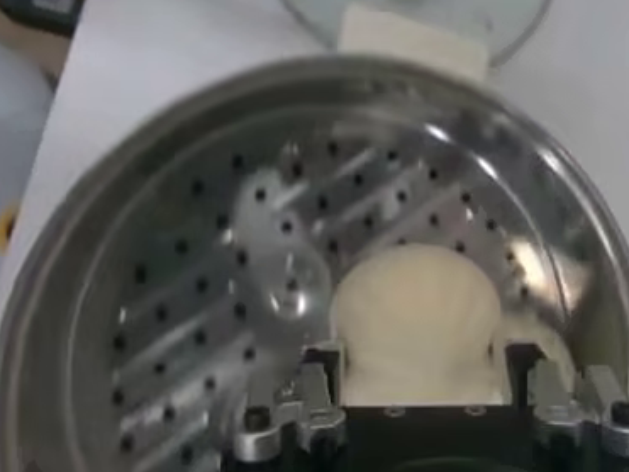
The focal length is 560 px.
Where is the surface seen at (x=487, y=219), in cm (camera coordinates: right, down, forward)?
(9.9, -0.9, 30.8)

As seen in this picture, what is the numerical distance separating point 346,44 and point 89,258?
0.16 metres

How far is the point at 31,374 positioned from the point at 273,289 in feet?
0.38

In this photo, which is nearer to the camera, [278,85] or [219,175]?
[278,85]

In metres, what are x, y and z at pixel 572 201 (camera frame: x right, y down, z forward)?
(0.135, -0.018, 0.277)

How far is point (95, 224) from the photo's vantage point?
274 mm

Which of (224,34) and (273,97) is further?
(224,34)

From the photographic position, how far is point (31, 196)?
0.46m

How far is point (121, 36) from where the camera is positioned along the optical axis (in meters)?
0.47

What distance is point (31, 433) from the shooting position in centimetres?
25.6

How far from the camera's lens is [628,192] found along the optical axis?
49.9 cm

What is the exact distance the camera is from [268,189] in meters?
0.31

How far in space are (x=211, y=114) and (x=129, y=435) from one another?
0.17 metres

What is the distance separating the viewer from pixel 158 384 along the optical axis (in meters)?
0.31

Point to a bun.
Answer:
(417, 316)

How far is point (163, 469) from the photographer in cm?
30.2

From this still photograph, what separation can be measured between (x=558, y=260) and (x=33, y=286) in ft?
0.85

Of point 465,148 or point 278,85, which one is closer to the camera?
point 278,85
